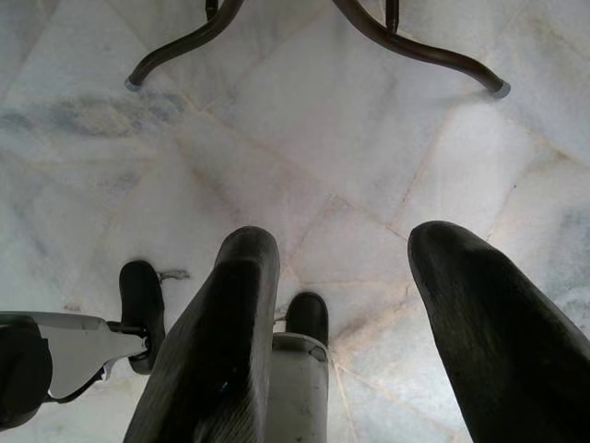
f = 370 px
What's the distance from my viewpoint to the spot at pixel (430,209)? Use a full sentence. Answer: From the look of it, the spot at pixel (430,209) is 61.5 cm from the camera.
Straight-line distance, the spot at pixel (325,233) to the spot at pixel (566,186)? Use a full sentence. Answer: As the crow flies, the spot at pixel (325,233) to the spot at pixel (566,186) is 39.1 cm.
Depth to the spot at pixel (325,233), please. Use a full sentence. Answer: The distance from the camera to the spot at pixel (325,233) comes out to 63.1 cm.
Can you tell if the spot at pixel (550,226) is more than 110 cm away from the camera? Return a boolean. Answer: false
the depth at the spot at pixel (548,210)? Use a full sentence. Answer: The photo places the spot at pixel (548,210) at a depth of 59.8 cm.
